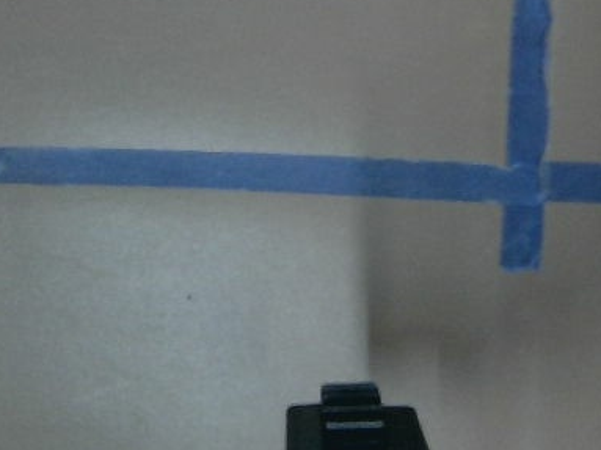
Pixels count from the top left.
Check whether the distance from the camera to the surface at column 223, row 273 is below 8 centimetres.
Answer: no
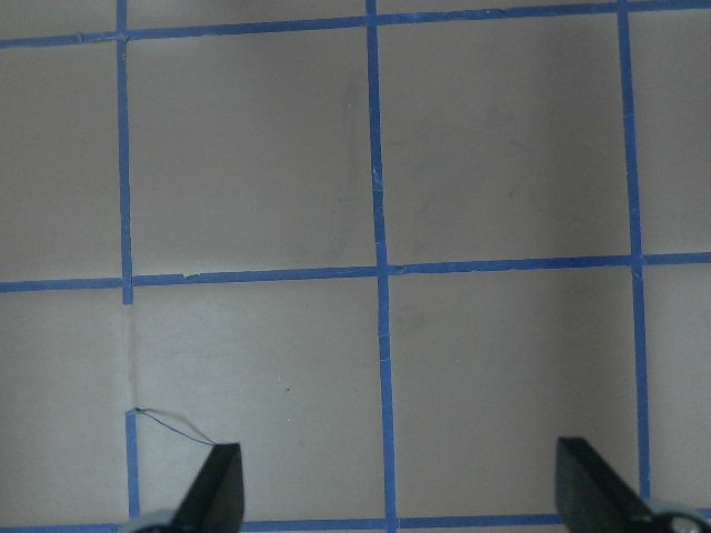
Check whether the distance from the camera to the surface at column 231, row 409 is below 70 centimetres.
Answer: yes
